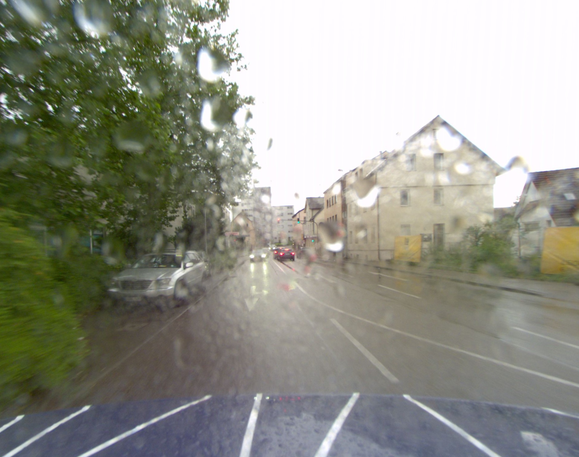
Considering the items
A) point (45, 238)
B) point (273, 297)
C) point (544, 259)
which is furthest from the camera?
point (544, 259)

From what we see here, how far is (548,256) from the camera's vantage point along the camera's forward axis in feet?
38.8

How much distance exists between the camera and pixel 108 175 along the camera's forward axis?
19.8ft

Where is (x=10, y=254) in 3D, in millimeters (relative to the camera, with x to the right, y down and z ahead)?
(-3125, 285, 2878)

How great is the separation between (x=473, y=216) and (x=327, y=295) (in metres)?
20.7

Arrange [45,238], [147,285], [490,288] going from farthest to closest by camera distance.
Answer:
[490,288] → [147,285] → [45,238]

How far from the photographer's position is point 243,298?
975 centimetres

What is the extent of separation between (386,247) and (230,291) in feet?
54.0

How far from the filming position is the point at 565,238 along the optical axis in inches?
451

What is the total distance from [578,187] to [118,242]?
40511mm

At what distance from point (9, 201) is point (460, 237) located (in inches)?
1089

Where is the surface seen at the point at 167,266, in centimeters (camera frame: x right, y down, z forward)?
(-464, 142, 1030)

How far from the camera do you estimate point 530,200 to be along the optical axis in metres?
34.6

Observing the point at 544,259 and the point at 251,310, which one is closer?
the point at 251,310

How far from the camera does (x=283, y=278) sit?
604 inches

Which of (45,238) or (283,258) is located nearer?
(45,238)

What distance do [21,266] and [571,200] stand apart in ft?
131

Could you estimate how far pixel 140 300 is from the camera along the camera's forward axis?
691 centimetres

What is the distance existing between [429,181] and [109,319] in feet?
81.4

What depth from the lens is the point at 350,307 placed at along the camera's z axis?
7.95 m

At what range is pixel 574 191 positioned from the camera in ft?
101

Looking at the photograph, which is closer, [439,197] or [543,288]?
[543,288]

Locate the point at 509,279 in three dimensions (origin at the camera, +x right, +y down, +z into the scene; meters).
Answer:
(8.78, 2.14, 12.47)
